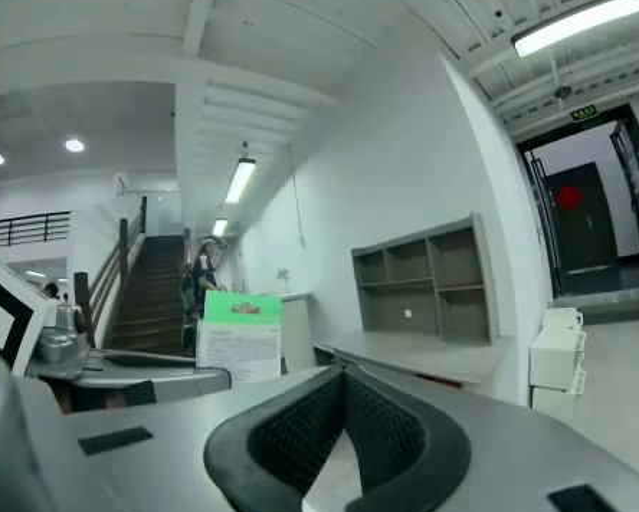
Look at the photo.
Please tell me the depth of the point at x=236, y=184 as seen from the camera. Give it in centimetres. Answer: The depth is 262.2 centimetres.
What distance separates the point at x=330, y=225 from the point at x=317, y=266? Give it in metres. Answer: Just about 0.447 metres.
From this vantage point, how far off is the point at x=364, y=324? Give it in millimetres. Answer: Roughly 1430 millimetres from the viewpoint.
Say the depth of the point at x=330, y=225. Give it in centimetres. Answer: The camera is 187.0 centimetres from the point at x=330, y=225.
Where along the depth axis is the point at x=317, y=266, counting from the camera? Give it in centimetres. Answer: Looks like 209.2 centimetres.
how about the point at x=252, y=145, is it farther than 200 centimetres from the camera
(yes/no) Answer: Yes
